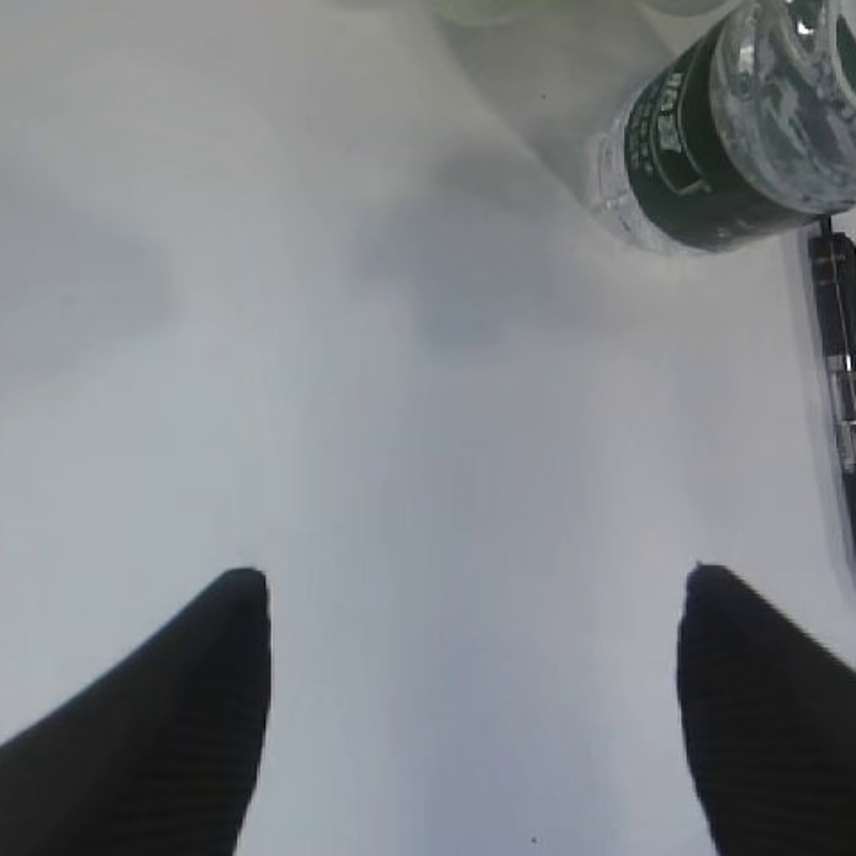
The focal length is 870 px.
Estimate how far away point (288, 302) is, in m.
0.271
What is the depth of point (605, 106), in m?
0.296
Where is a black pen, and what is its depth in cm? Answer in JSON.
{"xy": [835, 257], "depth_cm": 30.6}
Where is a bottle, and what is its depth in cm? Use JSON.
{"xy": [810, 107], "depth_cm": 19.0}
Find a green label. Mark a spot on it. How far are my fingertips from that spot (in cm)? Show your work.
Where the fingertips would meet: at (476, 629), depth ≈ 12.0 cm
Green label: at (692, 191), depth ≈ 24.2 cm
Ahead = object depth - fingertip depth = 24.2 - 12.0 = 12.2 cm
Right of the fingertips ≈ 6.2 cm
Down from the fingertips ≈ -8.9 cm
Distance = √(ahead² + right² + down²) = √(12.2² + 6.2² + (-8.9)²) = 16.3 cm
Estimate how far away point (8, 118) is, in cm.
25.3
